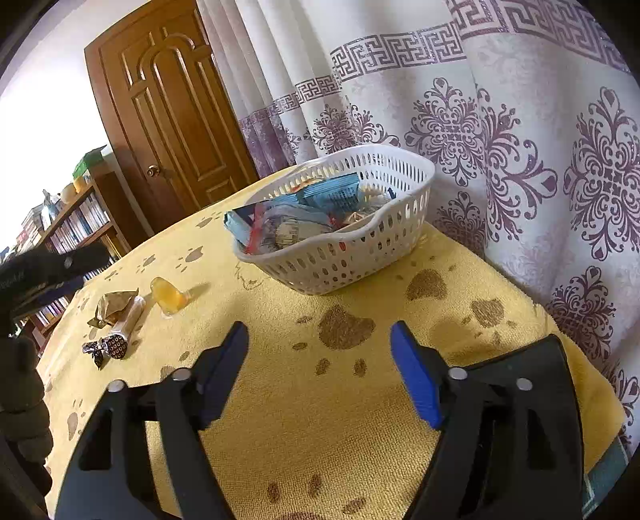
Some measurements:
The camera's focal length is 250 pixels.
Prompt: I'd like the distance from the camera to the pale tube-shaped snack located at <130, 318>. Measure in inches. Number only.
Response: 10.0

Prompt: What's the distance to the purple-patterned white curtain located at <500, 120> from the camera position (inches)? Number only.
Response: 4.1

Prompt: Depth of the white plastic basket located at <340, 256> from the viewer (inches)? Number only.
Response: 6.3

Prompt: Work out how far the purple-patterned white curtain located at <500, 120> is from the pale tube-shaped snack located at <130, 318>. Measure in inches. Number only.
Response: 17.0

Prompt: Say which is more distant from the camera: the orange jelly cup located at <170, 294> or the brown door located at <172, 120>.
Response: brown door

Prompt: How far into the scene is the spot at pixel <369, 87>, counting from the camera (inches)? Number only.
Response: 9.6

